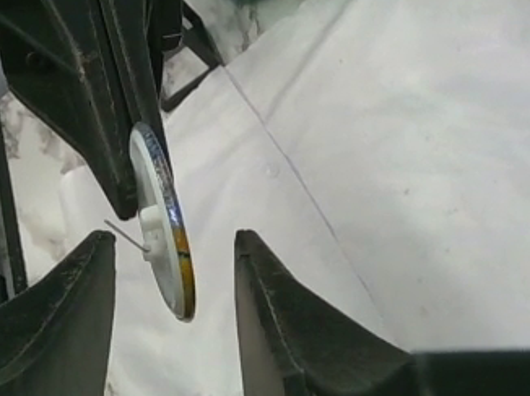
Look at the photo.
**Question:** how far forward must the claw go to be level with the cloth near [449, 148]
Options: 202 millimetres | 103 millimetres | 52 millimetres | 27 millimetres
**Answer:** 202 millimetres

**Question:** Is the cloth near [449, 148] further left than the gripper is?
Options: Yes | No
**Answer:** No

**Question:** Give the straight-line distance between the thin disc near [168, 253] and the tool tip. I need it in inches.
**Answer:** 0.7 inches

